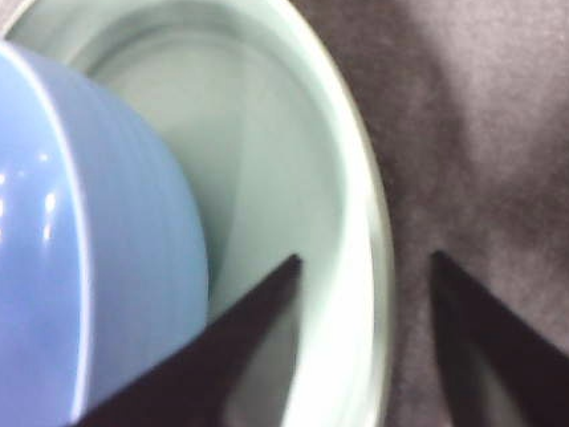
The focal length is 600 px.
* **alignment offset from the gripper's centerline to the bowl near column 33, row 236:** 106 mm left and 29 mm down
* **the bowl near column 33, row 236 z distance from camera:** 192 mm
